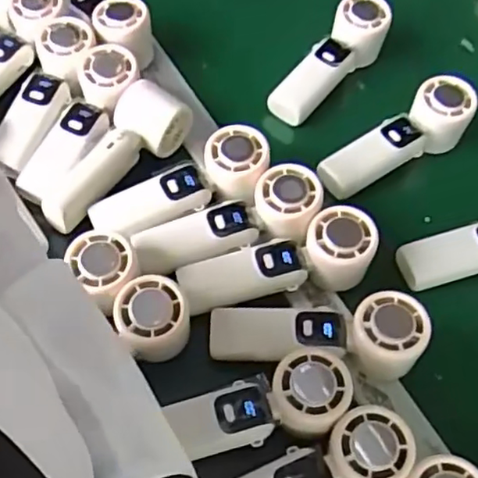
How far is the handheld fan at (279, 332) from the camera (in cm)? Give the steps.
Opposite edges: (209, 335), (431, 335)
Real size ≈ 17.9 cm
Size in pixels = 431 - 209 = 222 px
Focal length ≈ 620 px
Depth = focal length × real size / size in pixels = 620 × 17.9 / 222 = 50.0 cm
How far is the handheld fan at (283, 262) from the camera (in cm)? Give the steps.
Opposite edges: (190, 309), (378, 232)
Real size ≈ 17.4 cm
Size in pixels = √((378 - 190)² + (309 - 232)²) = 203 px
Depth = focal length × real size / size in pixels = 620 × 17.4 / 203 = 53.1 cm
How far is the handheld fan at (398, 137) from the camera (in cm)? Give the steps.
Opposite edges: (333, 197), (474, 88)
Real size ≈ 17.3 cm
Size in pixels = √((474 - 333)² + (197 - 88)²) = 178 px
Depth = focal length × real size / size in pixels = 620 × 17.3 / 178 = 60.3 cm
